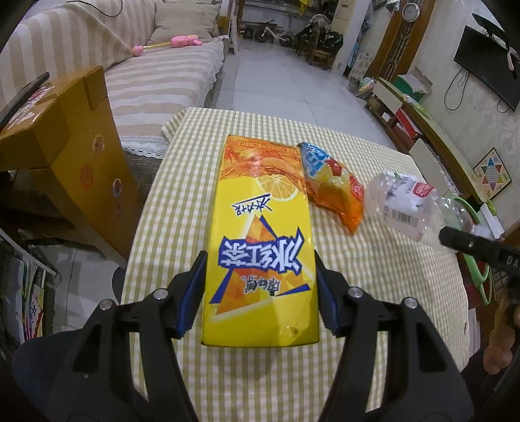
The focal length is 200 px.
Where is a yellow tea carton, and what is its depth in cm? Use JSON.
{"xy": [260, 293], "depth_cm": 8.2}
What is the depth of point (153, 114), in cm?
38.5
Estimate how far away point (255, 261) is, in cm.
9.0
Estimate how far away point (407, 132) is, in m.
1.190
